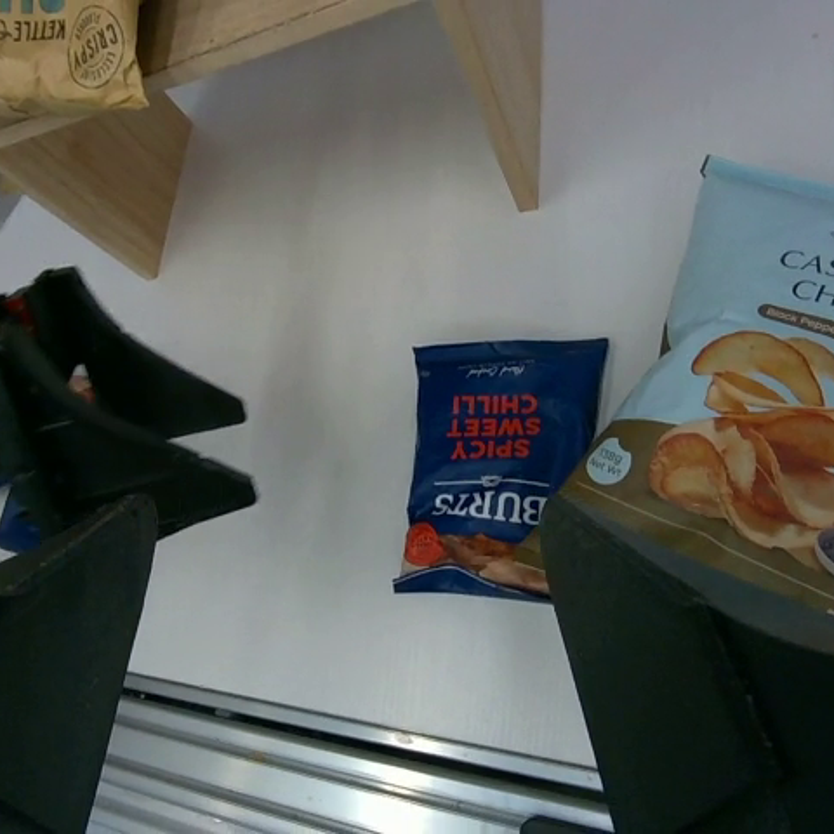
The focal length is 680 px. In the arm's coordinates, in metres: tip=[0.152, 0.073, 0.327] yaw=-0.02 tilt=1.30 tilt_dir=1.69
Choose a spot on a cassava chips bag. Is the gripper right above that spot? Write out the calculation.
Cassava chips bag: at (781, 435)
Where the gripper would land: (590, 633)
Error right in the image: about 0.114 m
Error up in the image: about 0.080 m
Image right, in the arm's axes = (cos(yaw), sin(yaw)) = (cos(-0.02), sin(-0.02)) = (1.000, -0.020)
Image up, in the arm's axes = (-sin(yaw), cos(yaw)) = (0.020, 1.000)
Move = error right * image right + error up * image up = 0.114 * (1.000, -0.020) + 0.080 * (0.020, 1.000) = (0.116, 0.078) m
Goal = tip + move = (0.152, 0.073) + (0.116, 0.078) = (0.268, 0.151) m
Length of the move = sqrt(0.116^2 + 0.078^2) = 0.140 m
Lined up (within 0.02 m)? 0.140 >= 0.02, so no
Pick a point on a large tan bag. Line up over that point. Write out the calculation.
Large tan bag: at (7, 52)
Where the gripper would land: (590, 633)
Error right in the image: about -0.257 m
Error up in the image: about 0.336 m
Image right, in the arm's axes = (cos(yaw), sin(yaw)) = (cos(-0.02), sin(-0.02)) = (1.000, -0.020)
Image up, in the arm's axes = (-sin(yaw), cos(yaw)) = (0.020, 1.000)
Move = error right * image right + error up * image up = -0.257 * (1.000, -0.020) + 0.336 * (0.020, 1.000) = (-0.250, 0.341) m
Goal = tip + move = (0.152, 0.073) + (-0.250, 0.341) = (-0.098, 0.414) m
Length of the move = sqrt((-0.250)^2 + 0.341^2) = 0.423 m
Lined up before the move (within 0.02 m)? 0.423 >= 0.02, so no
